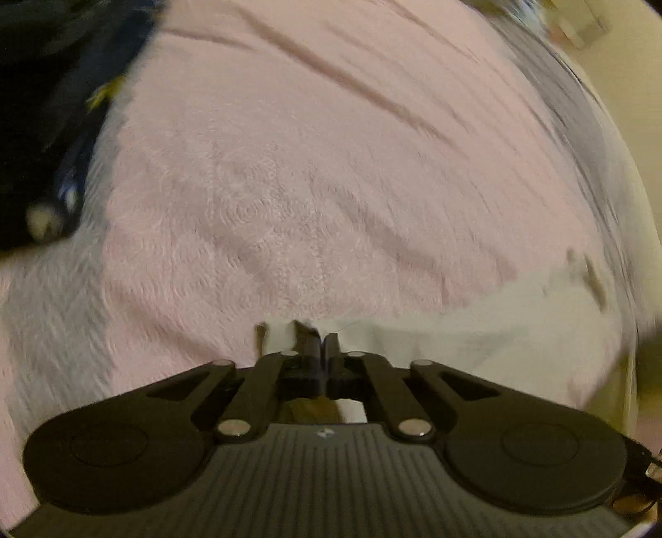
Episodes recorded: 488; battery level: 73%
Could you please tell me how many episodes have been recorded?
488 episodes
depth from camera for the pink blanket at <289, 198>
25.6 centimeters.
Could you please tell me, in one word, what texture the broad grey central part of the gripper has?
Ridged
How far off is the point at <496, 247> from whoever took this picture?
30.1 centimeters.
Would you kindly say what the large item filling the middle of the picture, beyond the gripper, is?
It is a pink and grey bed cover.
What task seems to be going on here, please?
Handling a white cloth on a bed
